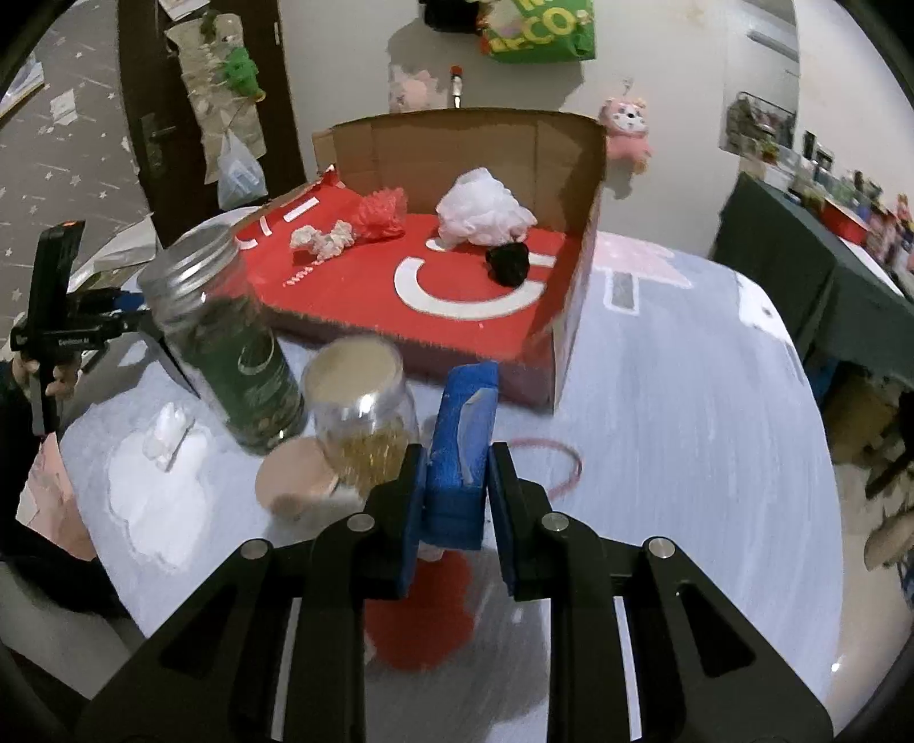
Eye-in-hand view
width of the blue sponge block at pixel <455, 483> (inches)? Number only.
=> 0.7
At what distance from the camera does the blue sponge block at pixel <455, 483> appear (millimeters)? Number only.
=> 105
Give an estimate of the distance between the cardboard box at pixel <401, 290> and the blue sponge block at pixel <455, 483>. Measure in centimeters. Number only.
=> 22.0
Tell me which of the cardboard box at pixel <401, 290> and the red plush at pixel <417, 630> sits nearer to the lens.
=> red plush
